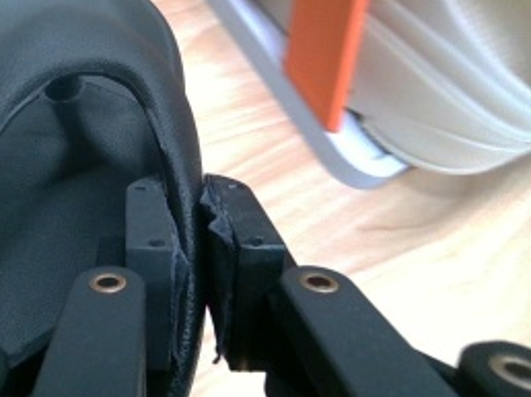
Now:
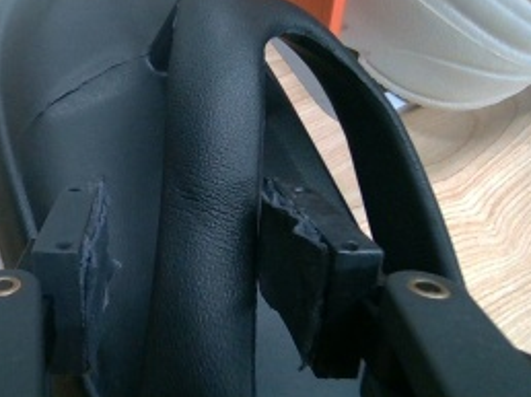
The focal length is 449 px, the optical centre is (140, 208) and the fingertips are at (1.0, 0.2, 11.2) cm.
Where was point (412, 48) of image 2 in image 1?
[413, 117]
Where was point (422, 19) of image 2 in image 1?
[424, 92]
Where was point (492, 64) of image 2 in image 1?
[487, 137]
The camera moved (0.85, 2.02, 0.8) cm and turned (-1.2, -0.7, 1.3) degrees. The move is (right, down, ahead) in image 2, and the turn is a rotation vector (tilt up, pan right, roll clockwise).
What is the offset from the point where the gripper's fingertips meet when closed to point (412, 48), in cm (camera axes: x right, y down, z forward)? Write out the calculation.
In image 1: (413, 117)
Lens distortion: small
Without the rotation = (413, 117) rotated by (1.2, 0.7, -1.3) degrees = (420, 100)
Shift in y = 100 - 48 = 52 px
Pixels from centre = 100 - 208 = -108 px
Depth = (focal length · move down - pixels from centre · move ahead) / shift = (449 · 2.02 - (-108) · 0.8) / 52 = (906.98 - (-86.4)) / 52 = 993.38 / 52 = 19.1 cm
Right of the camera ≈ 11.7 cm
Down from the camera ≈ -6.9 cm
Offset = (right, down, depth) - fingertips = (11.7, -6.9, 19.1) - (1.0, 0.2, 11.2) = (10.7, -7.1, 7.9) cm
Between the fingers? no
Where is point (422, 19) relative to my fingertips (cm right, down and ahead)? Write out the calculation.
In image 1: (424, 92)
Lens distortion: small
Without the rotation = (424, 92) rotated by (1.2, 0.7, -1.3) degrees = (431, 74)
Shift in y = 74 - 19 = 55 px
Pixels from centre = 74 - 208 = -134 px
Depth = (focal length · move down - pixels from centre · move ahead) / shift = (449 · 2.02 - (-134) · 0.8) / 55 = (906.98 - (-107.2)) / 55 = 1014.18 / 55 = 18.4 cm
Right of the camera ≈ 11.7 cm
Down from the camera ≈ -7.8 cm
Offset = (right, down, depth) - fingertips = (11.7, -7.8, 18.4) - (1.0, 0.2, 11.2) = (10.7, -8.0, 7.2) cm
Between the fingers? no
